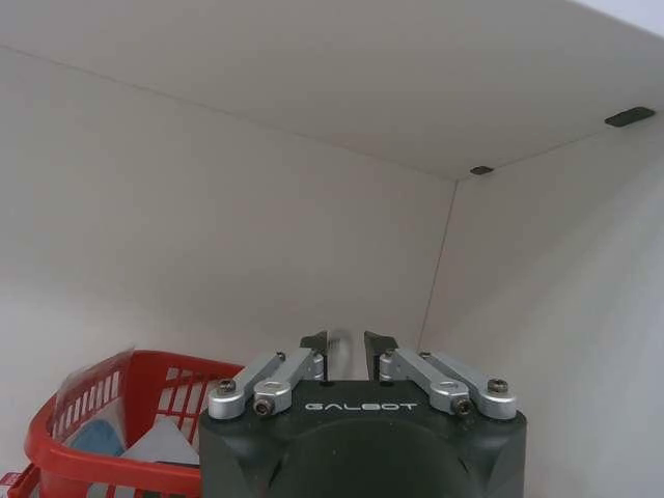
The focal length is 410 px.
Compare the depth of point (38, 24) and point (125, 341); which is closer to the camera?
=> point (38, 24)
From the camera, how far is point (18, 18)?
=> 261 millimeters
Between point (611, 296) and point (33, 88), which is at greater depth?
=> point (33, 88)
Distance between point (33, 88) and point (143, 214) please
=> 131 millimeters
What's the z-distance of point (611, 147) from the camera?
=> 215 millimeters
